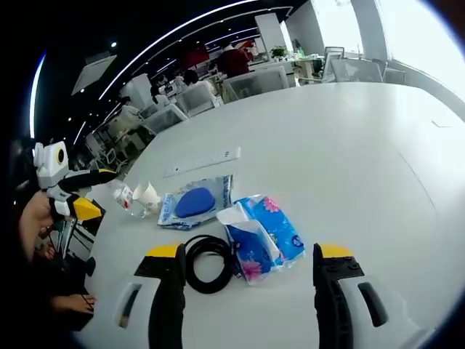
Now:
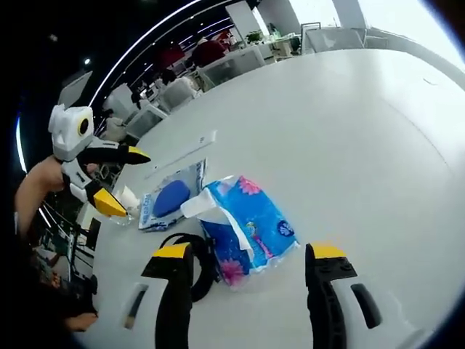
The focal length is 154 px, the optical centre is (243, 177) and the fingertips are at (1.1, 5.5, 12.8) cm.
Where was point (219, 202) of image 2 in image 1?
[250, 215]
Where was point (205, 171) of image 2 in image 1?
[232, 185]
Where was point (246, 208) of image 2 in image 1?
[268, 222]
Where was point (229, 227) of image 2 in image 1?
[257, 235]
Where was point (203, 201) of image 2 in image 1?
[236, 213]
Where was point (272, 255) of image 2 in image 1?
[286, 259]
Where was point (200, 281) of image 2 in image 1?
[222, 275]
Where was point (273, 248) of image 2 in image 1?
[287, 254]
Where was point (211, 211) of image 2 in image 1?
[247, 222]
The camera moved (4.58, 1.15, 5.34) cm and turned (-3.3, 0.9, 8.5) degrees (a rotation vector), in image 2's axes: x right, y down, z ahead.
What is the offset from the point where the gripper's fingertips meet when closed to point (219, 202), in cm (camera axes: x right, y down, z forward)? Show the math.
Match in image 1: (250, 215)
Lens distortion: small
Without the rotation = (250, 215) rotated by (3.3, -0.9, -8.5) degrees = (252, 204)
Parallax in x = 252 - 219 = 33 px
Pixels from centre = 252 - 243 = 9 px
Depth = (focal length * move right - pixels from centre * move ahead) / parallax = (154 * 4.58 - 9 * 5.34) / 33 = (705.32 - 48.06) / 33 = 657.26 / 33 = 19.9 cm
Right of the camera = (x - centre x) * depth / focal length = (219 - 243) * 19.9 / 154 = -3.1 cm
Down from the camera = (y - centre y) * depth / focal length = (202 - 177) * 19.9 / 154 = 3.2 cm
Offset = (right, down, depth) - fingertips = (-3.1, 3.2, 19.9) - (1.1, 5.5, 12.8) = (-4.2, -2.3, 7.1) cm
Between the fingers? no
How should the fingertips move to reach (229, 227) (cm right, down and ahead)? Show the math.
Match in image 1: (257, 235)
Lens distortion: small
Without the rotation = (257, 235) rotated by (3.3, -0.9, -8.5) degrees = (262, 223)
Parallax in x = 262 - 229 = 33 px
Pixels from centre = 262 - 243 = 19 px
Depth = (focal length * move right - pixels from centre * move ahead) / parallax = (154 * 4.58 - 19 * 5.34) / 33 = (705.32 - 101.46) / 33 = 603.86 / 33 = 18.3 cm
Right of the camera: about -1.7 cm
Down from the camera: about 6.1 cm
Offset = (right, down, depth) - fingertips = (-1.7, 6.1, 18.3) - (1.1, 5.5, 12.8) = (-2.8, 0.6, 5.5) cm
Between the fingers? no
